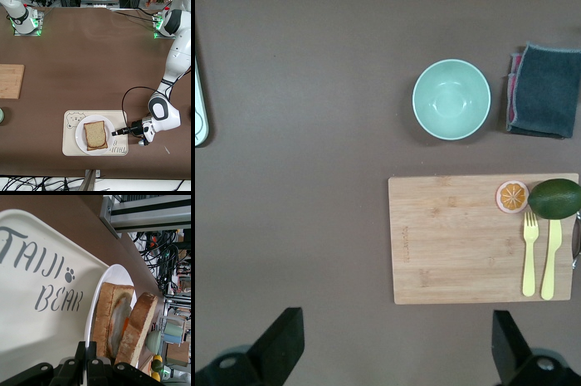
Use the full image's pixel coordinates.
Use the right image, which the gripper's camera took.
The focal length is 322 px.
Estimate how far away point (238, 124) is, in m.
0.555
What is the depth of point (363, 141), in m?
0.557
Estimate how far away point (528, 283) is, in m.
0.584
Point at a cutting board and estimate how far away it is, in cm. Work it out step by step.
Position in the image: (456, 240)
Edge pixels: (483, 175), (485, 302)
Size in the image = sqrt((485 - 483)**2 + (302 - 175)**2) = 127 px
Real size ~ 23.8 cm
Depth = focal length * real size / size in the image = 322 * 23.8 / 127 = 60.3 cm
